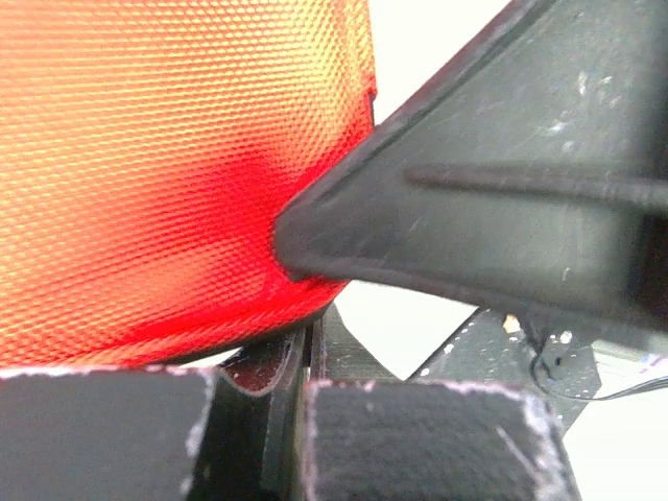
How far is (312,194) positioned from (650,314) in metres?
0.066

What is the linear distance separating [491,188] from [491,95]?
17 mm

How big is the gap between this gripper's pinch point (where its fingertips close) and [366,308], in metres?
0.065

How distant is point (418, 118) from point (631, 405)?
369mm

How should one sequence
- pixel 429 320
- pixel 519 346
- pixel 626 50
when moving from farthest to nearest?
1. pixel 519 346
2. pixel 429 320
3. pixel 626 50

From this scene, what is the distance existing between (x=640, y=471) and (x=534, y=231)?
38.8cm

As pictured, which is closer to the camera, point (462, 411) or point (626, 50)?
point (462, 411)

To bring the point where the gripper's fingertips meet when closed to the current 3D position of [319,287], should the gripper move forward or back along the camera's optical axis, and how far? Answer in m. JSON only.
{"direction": "back", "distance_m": 0.037}

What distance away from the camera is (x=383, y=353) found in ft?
0.703

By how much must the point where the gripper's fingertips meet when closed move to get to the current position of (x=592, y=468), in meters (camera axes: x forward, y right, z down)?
(0.156, 0.202, 0.145)

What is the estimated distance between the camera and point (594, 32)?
0.218ft

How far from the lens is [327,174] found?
0.088 m

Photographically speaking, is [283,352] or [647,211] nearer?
[647,211]

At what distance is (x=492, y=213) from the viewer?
3.05 inches

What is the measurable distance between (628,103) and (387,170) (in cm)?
4.2

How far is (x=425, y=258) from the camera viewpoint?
0.277 feet

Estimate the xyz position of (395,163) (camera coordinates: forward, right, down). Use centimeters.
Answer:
(8.2, 1.3, -1.8)

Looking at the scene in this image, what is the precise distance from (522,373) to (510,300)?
222 mm

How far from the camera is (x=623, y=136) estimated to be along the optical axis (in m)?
0.068

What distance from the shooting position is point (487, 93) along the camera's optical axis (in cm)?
7.4

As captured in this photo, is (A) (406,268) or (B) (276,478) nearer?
(B) (276,478)

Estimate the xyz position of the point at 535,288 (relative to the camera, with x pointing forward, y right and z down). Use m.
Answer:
(0.075, 0.038, 0.007)

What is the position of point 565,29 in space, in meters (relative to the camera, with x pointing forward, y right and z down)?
(0.068, 0.039, -0.037)

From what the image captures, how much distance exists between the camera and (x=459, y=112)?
0.250 ft

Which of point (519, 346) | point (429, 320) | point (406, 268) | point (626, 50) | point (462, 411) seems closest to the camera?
point (462, 411)

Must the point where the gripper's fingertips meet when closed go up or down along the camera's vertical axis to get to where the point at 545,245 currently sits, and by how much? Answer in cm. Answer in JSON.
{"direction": "up", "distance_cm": 1.9}

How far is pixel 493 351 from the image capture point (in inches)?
9.91
